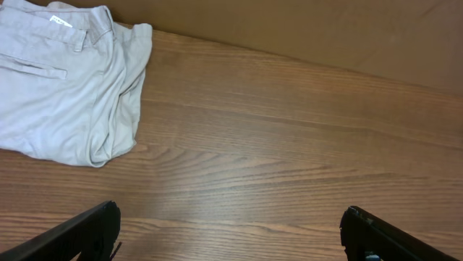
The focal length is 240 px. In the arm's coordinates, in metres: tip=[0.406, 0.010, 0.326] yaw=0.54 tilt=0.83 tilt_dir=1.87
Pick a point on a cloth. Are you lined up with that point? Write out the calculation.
Cloth: pixel (73, 67)
Going straight down, the gripper lands at: (182, 215)
Error right in the image: about -0.205 m
Error up in the image: about 0.235 m
Image right, in the arm's axes = (cos(yaw), sin(yaw)) = (cos(0.54), sin(0.54)) = (0.858, 0.514)
Image up, in the arm's axes = (-sin(yaw), cos(yaw)) = (-0.514, 0.858)
Move = error right * image right + error up * image up = -0.205 * (0.858, 0.514) + 0.235 * (-0.514, 0.858) = (-0.297, 0.096) m
Target = tip + move = (0.406, 0.010) + (-0.297, 0.096) = (0.109, 0.106) m
Length of the move = sqrt((-0.297)^2 + 0.096^2) = 0.312 m
Lined up (within 0.02 m)? 0.312 >= 0.02, so no
